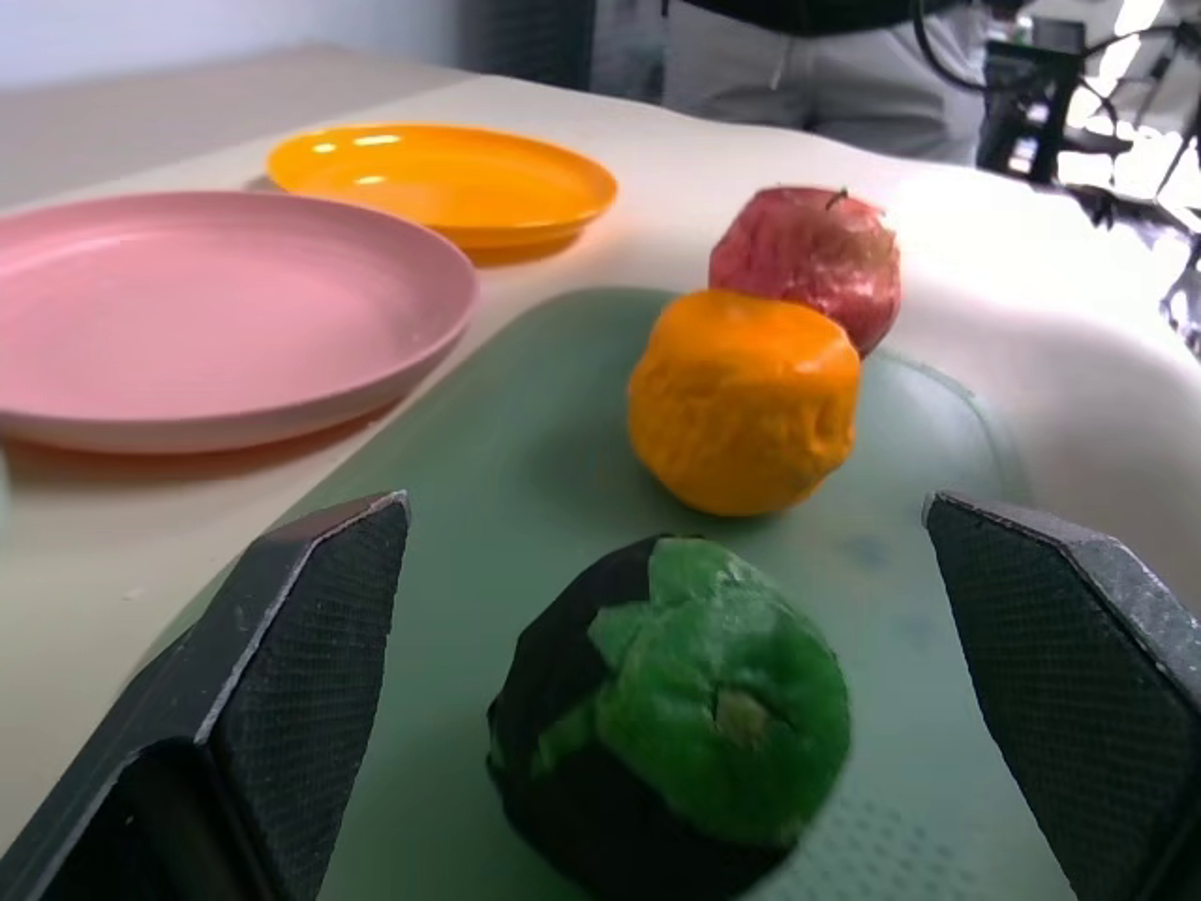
teleop here, will the yellow-orange toy fruit fit between the pads at 10 centimetres open? Return JSON.
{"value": true}
Quick one: depth of the yellow-orange toy fruit (cm)? Return JSON.
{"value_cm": 19.3}
